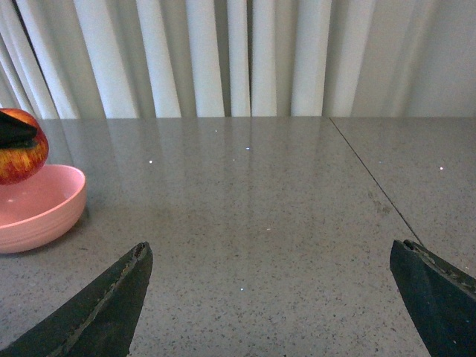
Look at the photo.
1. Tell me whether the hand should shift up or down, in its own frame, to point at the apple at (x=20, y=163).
down
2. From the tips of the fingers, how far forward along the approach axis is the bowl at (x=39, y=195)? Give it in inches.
9.5in
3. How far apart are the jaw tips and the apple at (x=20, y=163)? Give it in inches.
8.8in
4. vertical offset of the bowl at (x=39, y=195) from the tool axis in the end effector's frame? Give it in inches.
5.3in down
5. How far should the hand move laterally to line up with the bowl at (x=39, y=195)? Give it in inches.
10.4in left
